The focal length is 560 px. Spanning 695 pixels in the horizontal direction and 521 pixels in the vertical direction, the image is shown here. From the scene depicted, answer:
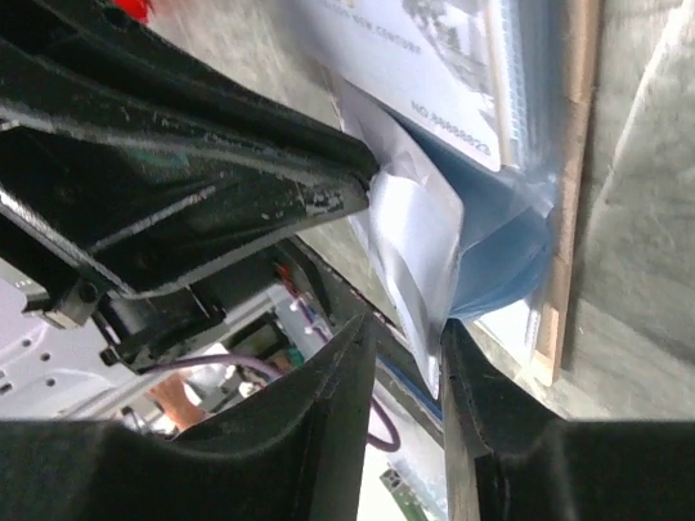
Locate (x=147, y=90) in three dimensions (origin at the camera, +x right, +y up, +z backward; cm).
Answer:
(-5.4, 4.6, -16.0)

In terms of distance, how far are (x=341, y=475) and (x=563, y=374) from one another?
4.18 inches

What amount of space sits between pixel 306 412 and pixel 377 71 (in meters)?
0.08

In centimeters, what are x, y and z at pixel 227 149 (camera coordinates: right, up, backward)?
(-3.1, 2.9, -15.0)

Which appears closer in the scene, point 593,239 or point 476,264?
point 593,239

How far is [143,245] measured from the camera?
182 mm

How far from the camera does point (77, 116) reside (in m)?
0.14

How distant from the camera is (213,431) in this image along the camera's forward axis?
0.07m

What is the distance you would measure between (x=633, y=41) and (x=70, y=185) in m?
0.15

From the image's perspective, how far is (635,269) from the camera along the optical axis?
0.362 feet

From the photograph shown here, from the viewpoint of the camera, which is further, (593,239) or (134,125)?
(134,125)

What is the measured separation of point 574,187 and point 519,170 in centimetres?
1.3

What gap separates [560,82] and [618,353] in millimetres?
74

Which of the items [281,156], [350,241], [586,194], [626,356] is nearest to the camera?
[586,194]

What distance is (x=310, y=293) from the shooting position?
1.473 ft

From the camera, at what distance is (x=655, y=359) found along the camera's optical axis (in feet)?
0.40

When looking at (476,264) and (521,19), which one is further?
(476,264)

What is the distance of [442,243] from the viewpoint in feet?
0.43

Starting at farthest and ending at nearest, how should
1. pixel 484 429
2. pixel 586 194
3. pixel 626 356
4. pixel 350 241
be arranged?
pixel 350 241 → pixel 626 356 → pixel 586 194 → pixel 484 429

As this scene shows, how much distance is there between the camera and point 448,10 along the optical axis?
9.4 centimetres

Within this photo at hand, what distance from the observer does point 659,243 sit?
0.10 m

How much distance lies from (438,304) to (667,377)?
0.186 ft

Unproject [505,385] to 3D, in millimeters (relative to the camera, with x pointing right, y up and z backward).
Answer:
(26, -21, -90)
